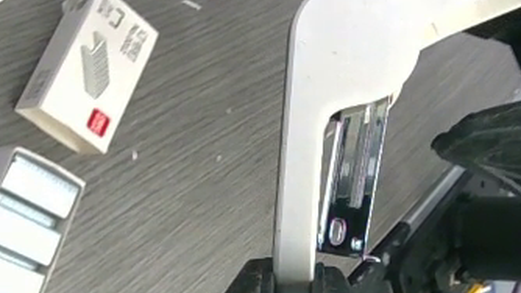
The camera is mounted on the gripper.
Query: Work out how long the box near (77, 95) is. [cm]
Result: ~5.7 cm
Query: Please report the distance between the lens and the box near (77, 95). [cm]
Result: ~23.5 cm
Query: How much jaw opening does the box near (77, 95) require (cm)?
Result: ~3.3 cm
